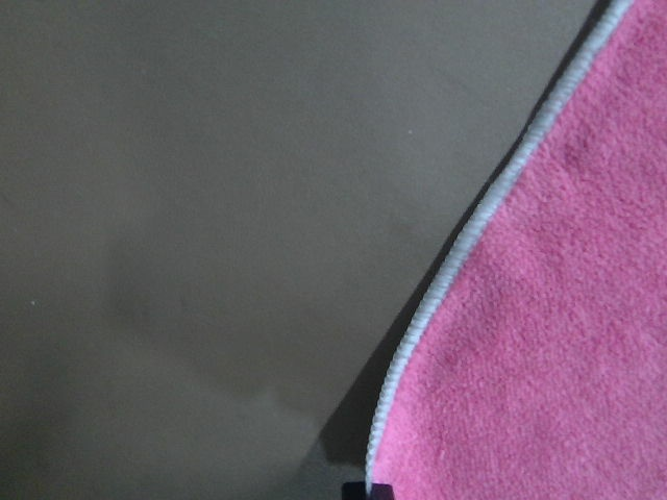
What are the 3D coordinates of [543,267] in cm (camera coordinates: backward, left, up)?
(-16.4, -7.1, -0.5)

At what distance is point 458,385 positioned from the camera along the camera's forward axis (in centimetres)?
16.9

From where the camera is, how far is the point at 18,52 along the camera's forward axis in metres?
0.16

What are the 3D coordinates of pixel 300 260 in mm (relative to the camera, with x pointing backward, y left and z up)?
(-169, 12, -3)

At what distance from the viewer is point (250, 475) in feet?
0.58

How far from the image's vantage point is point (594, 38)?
156 millimetres

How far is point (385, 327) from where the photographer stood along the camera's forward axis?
0.563 feet

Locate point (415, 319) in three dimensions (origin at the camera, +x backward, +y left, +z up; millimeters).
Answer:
(-167, -28, -23)

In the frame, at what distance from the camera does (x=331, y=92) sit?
0.534 feet

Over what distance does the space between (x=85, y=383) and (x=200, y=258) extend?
0.06m

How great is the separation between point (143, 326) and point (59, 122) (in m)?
0.07

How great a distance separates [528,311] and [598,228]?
0.119 feet

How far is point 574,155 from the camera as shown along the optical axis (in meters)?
0.16

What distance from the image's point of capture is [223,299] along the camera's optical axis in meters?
0.17

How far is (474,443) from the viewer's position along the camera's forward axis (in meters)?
0.17

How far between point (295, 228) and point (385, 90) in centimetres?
5.6

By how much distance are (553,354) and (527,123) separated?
0.262 ft

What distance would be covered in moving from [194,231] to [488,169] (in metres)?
0.10
